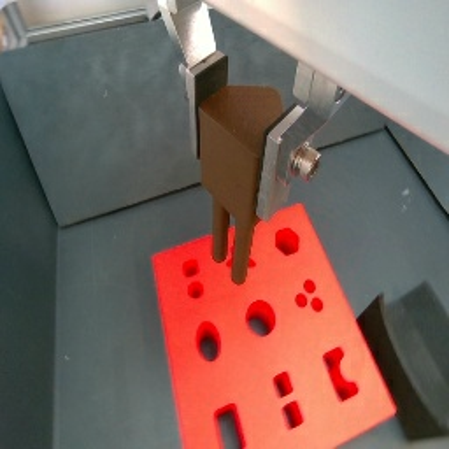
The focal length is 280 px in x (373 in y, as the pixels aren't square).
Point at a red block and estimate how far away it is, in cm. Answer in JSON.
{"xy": [311, 377], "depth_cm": 31.2}
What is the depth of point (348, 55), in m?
0.067
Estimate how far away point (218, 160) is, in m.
0.140
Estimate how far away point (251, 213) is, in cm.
14.0
